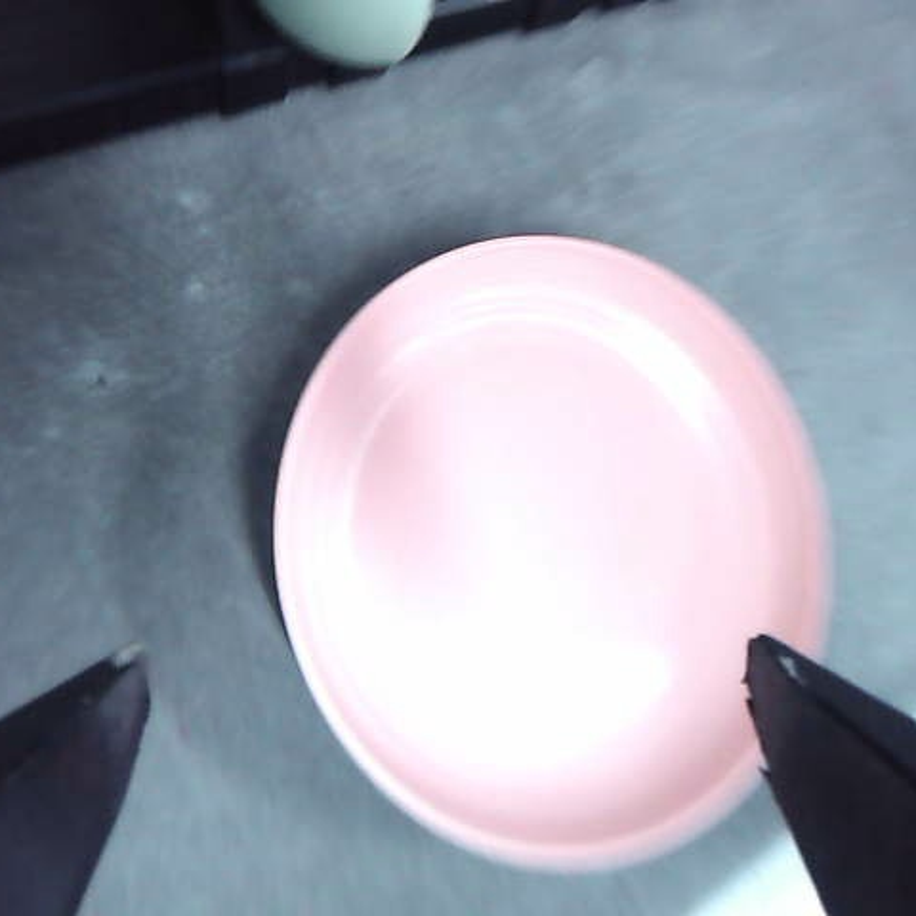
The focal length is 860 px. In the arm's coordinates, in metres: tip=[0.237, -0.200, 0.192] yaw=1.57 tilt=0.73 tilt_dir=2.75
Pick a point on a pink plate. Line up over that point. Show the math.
Pink plate: at (550, 544)
Going straight down, the gripper lands at: (284, 704)
Error right in the image ~ 0.090 m
Error up in the image ~ 0.055 m
Image right, in the arm's axes = (cos(yaw), sin(yaw)) = (cos(1.57), sin(1.57)) = (0.001, 1.000)
Image up, in the arm's axes = (-sin(yaw), cos(yaw)) = (-1.000, 0.001)
Move = error right * image right + error up * image up = 0.090 * (0.001, 1.000) + 0.055 * (-1.000, 0.001) = (-0.055, 0.090) m
Goal = tip + move = (0.237, -0.200) + (-0.055, 0.090) = (0.182, -0.110) m
Length of the move = sqrt((-0.055)**2 + 0.090**2) = 0.105 m
Lined up already (within 0.02 m)? 0.105 >= 0.02, so no
